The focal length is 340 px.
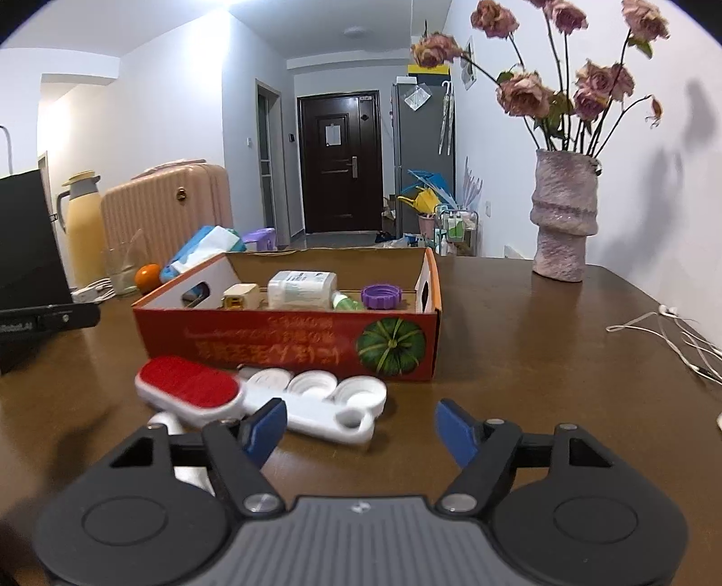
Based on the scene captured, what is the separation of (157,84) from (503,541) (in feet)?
12.068

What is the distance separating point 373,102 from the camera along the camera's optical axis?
3.977 m

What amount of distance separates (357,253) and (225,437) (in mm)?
423

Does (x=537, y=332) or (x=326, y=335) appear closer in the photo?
(x=326, y=335)

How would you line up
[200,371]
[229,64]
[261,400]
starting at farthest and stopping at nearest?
[229,64]
[200,371]
[261,400]

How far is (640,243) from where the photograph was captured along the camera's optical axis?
1.651 ft

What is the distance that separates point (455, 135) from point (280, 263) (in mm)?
2815

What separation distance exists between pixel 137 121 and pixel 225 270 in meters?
3.263

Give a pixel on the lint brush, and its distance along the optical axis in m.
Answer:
(190, 390), 0.251 m

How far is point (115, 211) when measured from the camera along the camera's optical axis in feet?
1.854

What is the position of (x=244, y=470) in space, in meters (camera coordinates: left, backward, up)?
(0.026, -0.067, -0.032)

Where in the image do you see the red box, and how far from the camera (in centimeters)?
(289, 347), 29.9 centimeters

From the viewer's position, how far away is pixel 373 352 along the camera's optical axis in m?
0.289

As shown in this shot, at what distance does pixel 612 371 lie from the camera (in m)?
0.286

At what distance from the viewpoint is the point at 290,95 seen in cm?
384.3

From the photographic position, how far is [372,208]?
15.364 feet

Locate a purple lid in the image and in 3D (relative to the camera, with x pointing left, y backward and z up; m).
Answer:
[382, 296], at (-0.027, -0.435, 0.038)

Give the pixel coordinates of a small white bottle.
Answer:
(165, 422)

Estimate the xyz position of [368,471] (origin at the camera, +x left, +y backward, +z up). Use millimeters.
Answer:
(-5, -212, -98)

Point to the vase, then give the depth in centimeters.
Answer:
(564, 217), 48.4 centimeters

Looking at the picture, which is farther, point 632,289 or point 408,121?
point 408,121

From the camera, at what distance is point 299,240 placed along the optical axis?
4.488 m

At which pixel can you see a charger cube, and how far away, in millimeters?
(240, 296), 433 millimeters
